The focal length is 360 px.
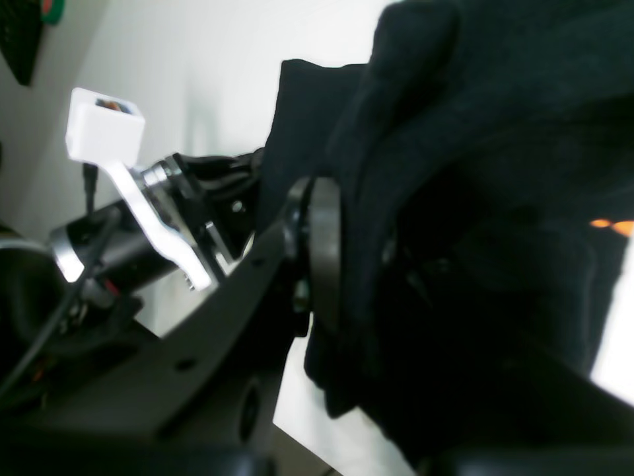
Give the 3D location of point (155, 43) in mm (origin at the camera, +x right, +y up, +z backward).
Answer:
(-186, 226, -438)

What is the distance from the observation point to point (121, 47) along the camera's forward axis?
0.481m

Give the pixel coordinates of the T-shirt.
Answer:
(519, 133)

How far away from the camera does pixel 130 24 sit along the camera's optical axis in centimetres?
46.7

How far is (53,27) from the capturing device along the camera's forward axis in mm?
593

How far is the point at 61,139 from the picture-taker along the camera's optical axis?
591mm

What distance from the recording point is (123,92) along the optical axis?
0.481 meters

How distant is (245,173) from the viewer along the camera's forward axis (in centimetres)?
27.6

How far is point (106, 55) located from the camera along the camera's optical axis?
0.504 metres

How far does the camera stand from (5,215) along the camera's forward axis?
2.400 feet
